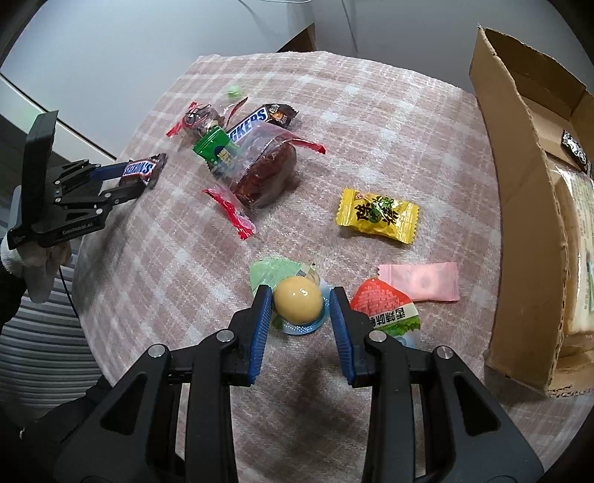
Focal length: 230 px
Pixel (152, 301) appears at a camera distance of 160 mm.
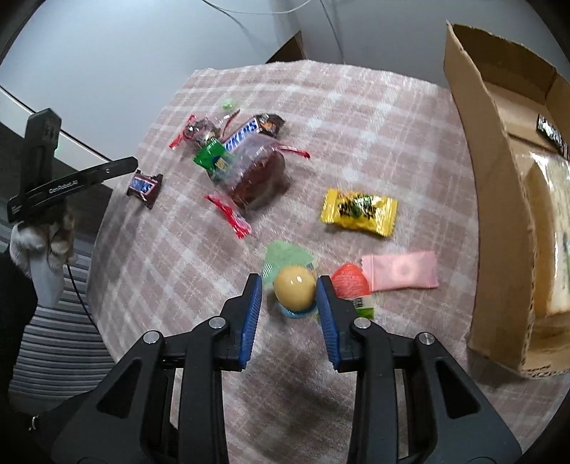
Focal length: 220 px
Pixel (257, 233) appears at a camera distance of 162 mm.
